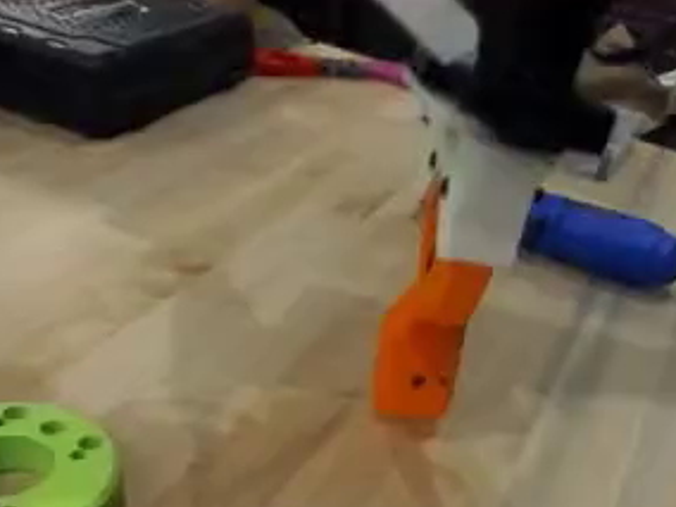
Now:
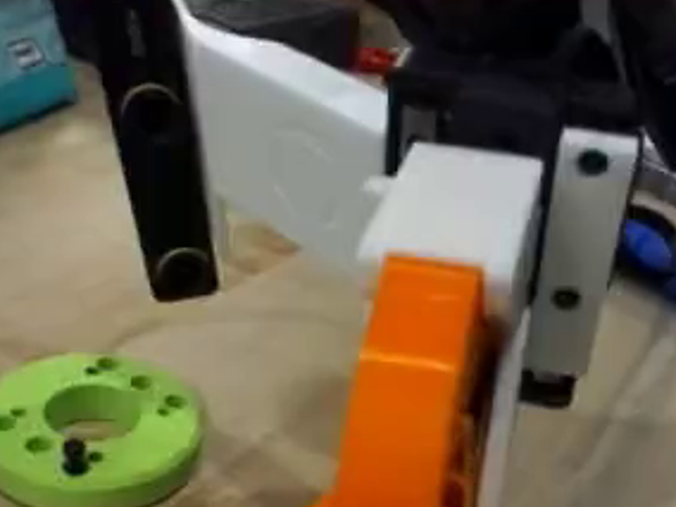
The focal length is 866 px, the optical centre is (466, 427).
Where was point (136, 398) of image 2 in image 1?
[48, 445]
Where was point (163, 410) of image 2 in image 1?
[77, 454]
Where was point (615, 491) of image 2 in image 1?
[554, 475]
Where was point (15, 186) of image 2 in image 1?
out of view
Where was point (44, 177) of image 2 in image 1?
out of view
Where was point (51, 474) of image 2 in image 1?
out of view
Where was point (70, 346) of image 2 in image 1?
out of view
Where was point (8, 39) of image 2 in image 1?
out of view
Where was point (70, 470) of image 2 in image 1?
out of view
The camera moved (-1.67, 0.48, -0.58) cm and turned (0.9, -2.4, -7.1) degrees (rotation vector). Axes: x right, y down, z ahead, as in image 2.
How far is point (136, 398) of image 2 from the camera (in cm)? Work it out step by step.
In image 1: (48, 445)
Lens distortion: small
Corrected for the turn = (48, 445) rotated by (-0.9, 2.4, 7.1) degrees = (92, 409)
Shift in x = 92 - 136 = -44 px
Pixels from centre = 92 - 466 = -374 px
Depth = (focal length * move right - pixels from centre * move ahead) / shift = (866 * (-1.67) - (-374) * (-0.58)) / (-44) = (-1446.22 - 216.92) / (-44) = -1663.14 / (-44) = 37.8 cm
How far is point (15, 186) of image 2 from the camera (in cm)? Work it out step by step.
In image 1: out of view, so can't triangulate
Depth: about 52.5 cm
